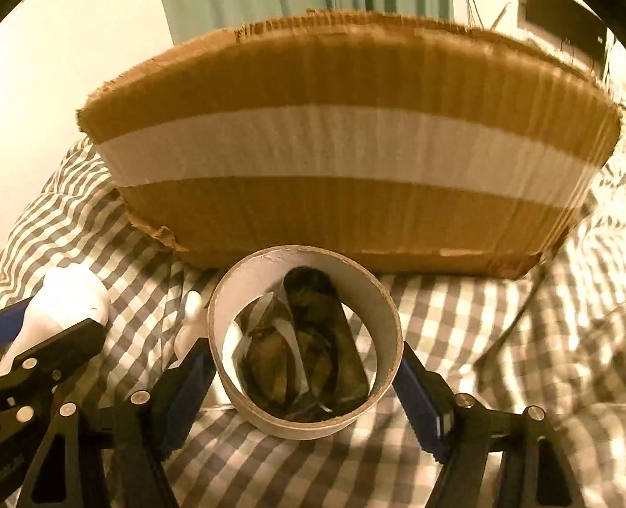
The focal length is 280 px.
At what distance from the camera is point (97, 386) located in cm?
11.4

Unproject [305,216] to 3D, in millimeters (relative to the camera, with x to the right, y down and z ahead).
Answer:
(-4, -17, 128)

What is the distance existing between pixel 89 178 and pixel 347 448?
11.98 inches

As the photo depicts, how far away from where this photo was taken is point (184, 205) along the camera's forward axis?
0.13 m

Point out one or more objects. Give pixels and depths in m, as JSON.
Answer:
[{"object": "white tape roll", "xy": [303, 341], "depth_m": 0.115}]

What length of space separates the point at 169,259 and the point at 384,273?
16.9 centimetres

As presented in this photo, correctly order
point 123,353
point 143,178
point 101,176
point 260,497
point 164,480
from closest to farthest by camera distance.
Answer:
1. point 164,480
2. point 260,497
3. point 143,178
4. point 123,353
5. point 101,176

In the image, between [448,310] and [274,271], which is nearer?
[274,271]

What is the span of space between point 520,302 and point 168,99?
0.23 meters

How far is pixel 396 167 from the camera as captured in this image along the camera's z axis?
101mm

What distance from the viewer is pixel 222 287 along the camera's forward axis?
0.357ft

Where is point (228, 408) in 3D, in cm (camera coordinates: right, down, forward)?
(-5.0, 9.2, 14.1)

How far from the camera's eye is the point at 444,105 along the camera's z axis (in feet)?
0.26

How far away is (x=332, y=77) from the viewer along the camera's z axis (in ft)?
0.25

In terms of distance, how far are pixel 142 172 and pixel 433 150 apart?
0.13 metres

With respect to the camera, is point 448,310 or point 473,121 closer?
point 473,121

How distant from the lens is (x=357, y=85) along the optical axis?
7.8 cm

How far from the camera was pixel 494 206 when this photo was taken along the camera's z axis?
0.11 m
